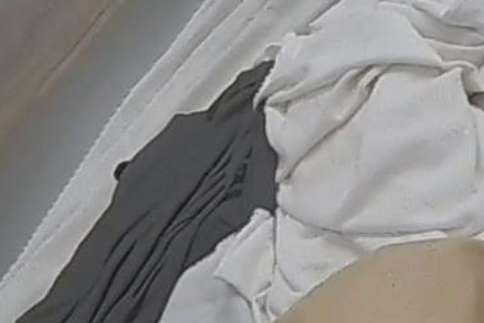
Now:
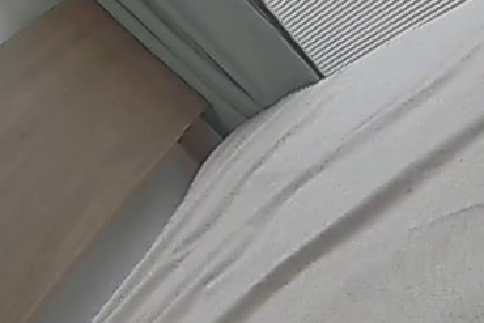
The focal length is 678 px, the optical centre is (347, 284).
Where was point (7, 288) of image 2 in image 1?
out of view
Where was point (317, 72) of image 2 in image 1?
out of view
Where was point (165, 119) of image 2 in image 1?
out of view
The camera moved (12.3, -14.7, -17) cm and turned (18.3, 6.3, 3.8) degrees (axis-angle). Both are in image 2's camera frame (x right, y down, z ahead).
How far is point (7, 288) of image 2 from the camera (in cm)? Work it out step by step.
In image 1: out of view, so can't triangulate
Estimated depth: about 108.1 cm
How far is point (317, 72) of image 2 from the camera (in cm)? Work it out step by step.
In image 1: out of view, so can't triangulate
Estimated depth: about 144.5 cm
